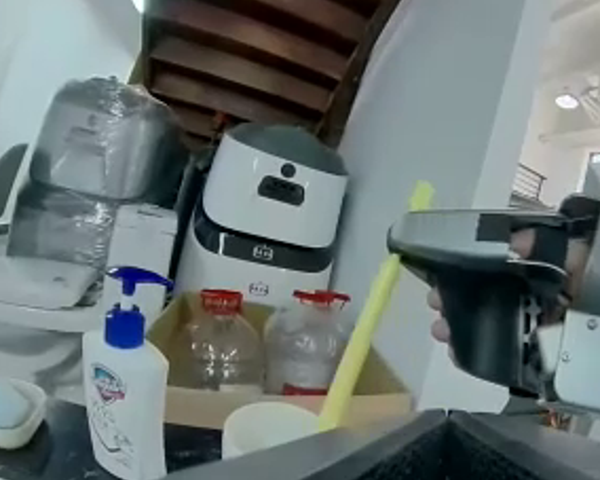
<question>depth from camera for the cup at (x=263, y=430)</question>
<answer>about 248mm</answer>
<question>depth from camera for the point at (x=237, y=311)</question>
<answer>about 934mm</answer>
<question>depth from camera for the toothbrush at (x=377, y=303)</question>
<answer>about 191mm</answer>
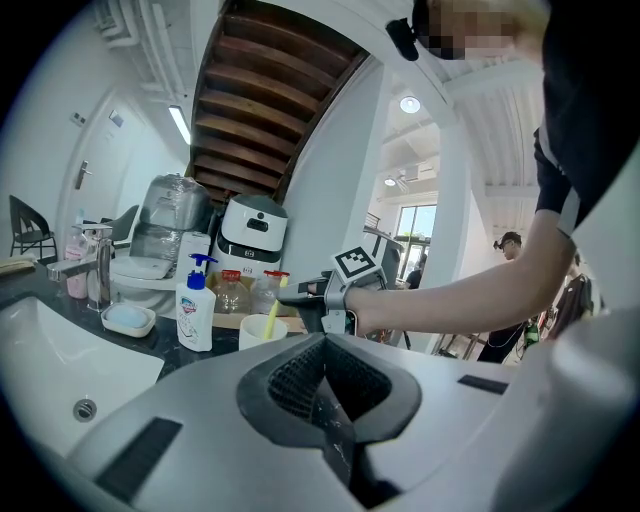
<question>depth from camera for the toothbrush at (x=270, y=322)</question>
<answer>about 250mm</answer>
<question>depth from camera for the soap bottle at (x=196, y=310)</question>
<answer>about 193mm</answer>
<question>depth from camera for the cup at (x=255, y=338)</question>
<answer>about 207mm</answer>
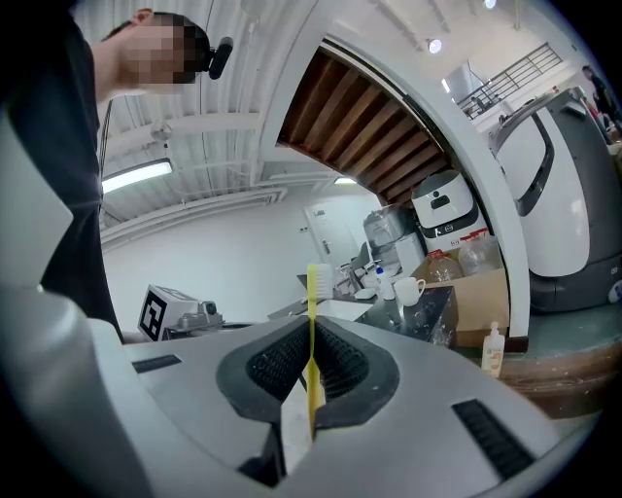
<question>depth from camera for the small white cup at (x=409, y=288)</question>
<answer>about 432mm</answer>
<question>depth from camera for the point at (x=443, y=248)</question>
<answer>about 1012mm</answer>
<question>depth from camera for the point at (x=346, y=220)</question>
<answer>about 3870mm</answer>
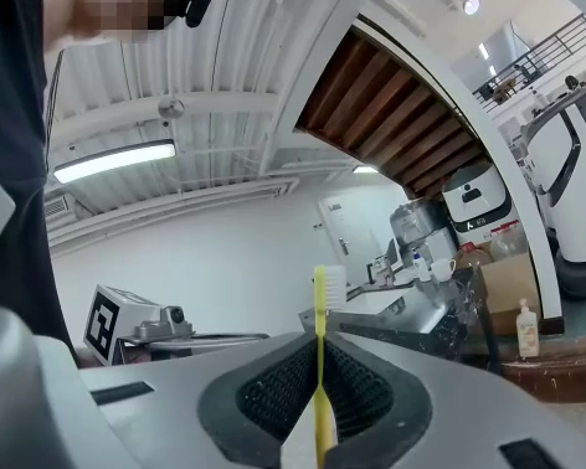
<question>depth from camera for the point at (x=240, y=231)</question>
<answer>about 3031mm</answer>
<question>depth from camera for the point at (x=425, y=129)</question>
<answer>about 1663mm</answer>
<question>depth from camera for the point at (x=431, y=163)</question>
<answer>about 2048mm</answer>
